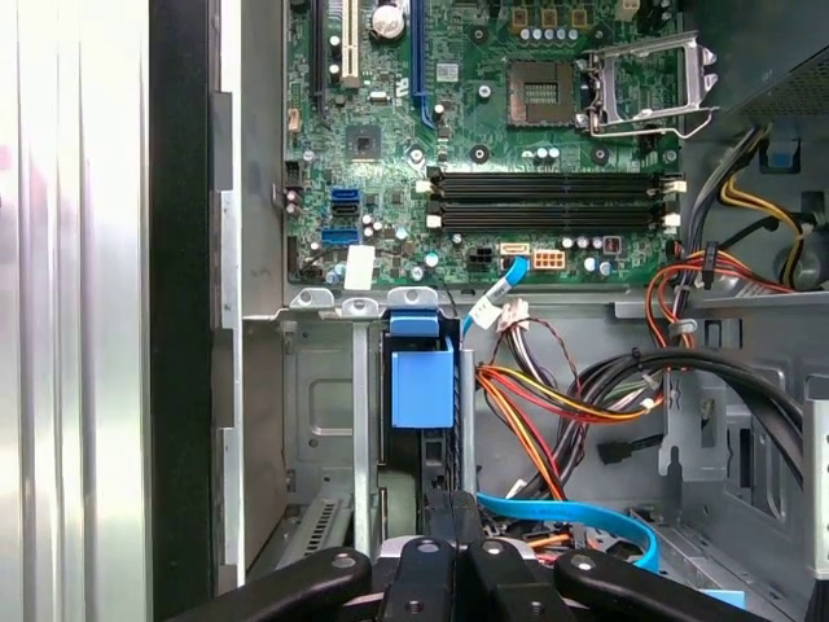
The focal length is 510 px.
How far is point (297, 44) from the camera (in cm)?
31.7
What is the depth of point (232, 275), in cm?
16.5
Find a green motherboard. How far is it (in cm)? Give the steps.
Location: (416, 93)
Edges: (286, 143), (678, 143)
Apparent size = 678 - 286 = 392 px
Physical size ~ 24.4 cm
Distance from the camera = focal length * physical size / apparent size = 510 * 24.4 / 392 = 31.7 cm
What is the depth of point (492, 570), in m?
0.10
